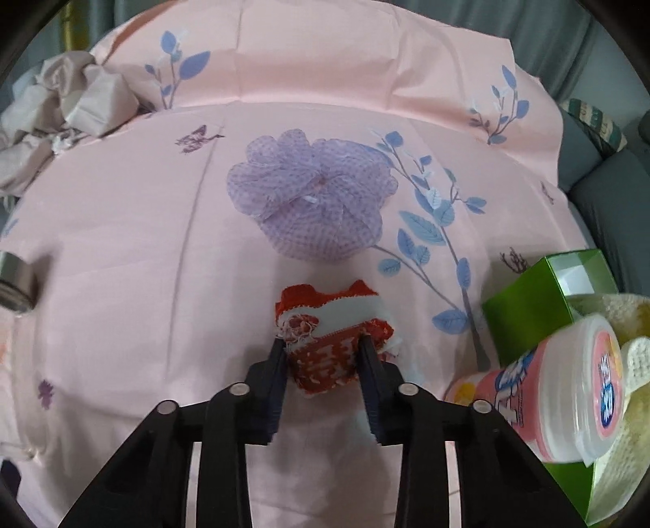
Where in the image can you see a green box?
(540, 301)

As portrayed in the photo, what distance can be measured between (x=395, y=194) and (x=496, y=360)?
6.52 inches

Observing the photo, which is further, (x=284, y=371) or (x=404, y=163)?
(x=404, y=163)

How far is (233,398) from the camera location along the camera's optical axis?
7.3 cm

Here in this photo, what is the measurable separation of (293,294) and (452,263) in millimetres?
135

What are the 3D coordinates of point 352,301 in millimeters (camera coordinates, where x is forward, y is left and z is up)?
(127, -15, -12)

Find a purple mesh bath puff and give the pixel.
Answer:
(313, 199)

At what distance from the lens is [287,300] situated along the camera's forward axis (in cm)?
12.2

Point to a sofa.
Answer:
[609,183]

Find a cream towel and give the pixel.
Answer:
(626, 427)

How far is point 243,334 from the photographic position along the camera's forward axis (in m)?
0.138

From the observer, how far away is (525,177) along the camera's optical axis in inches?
12.60

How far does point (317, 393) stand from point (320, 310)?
41 millimetres

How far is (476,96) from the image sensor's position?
0.954 feet

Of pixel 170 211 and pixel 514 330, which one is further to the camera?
pixel 170 211

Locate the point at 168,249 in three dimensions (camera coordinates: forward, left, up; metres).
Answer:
(0.155, 0.111, 0.021)

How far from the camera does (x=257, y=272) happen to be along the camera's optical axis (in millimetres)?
158

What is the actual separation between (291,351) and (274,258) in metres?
0.074

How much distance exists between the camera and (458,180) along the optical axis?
0.795 feet

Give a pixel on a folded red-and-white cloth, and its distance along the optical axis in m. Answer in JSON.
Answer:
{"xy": [331, 337], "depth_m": 0.112}

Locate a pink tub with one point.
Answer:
(569, 386)

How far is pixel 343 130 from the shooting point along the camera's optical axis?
260 millimetres

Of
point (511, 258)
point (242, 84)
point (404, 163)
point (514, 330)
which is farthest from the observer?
point (242, 84)
